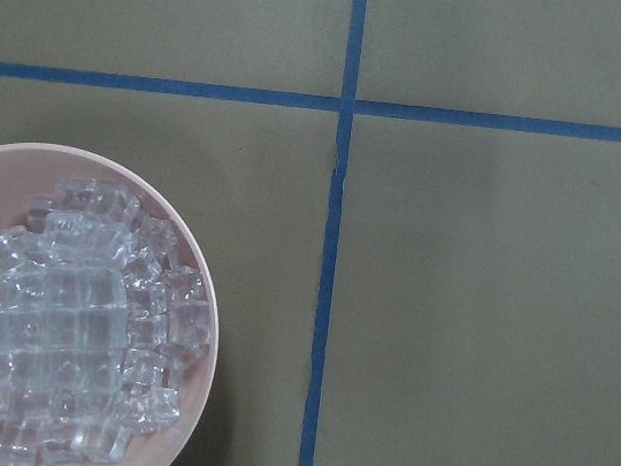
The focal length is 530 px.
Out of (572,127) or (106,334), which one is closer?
(106,334)

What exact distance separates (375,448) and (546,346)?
0.137 metres

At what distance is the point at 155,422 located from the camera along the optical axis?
0.317 m

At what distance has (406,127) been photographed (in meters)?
0.374

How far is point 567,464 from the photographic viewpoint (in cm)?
35.8

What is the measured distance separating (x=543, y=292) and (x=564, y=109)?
129 millimetres

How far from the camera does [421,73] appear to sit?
37.5 centimetres

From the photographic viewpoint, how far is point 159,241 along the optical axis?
324mm

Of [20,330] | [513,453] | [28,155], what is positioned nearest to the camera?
[28,155]

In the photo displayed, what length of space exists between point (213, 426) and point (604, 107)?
0.351 metres

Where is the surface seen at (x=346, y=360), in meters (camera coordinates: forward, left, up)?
(0.367, -0.025, -0.088)

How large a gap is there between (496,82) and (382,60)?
82 mm

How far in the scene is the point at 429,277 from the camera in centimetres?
36.8

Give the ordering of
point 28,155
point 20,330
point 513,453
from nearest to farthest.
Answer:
1. point 28,155
2. point 20,330
3. point 513,453

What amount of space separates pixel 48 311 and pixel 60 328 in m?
0.012

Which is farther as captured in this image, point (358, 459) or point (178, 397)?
point (358, 459)

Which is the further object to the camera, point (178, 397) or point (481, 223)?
point (481, 223)

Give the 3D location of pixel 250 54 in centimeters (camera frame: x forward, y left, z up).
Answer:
(38.0, 4.3, 12.7)

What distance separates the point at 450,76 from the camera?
0.375m

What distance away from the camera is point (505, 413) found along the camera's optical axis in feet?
1.185

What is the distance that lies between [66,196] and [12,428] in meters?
0.141

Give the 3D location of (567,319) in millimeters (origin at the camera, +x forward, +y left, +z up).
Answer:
(363, -177, -59)

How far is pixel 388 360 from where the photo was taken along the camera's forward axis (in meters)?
0.366
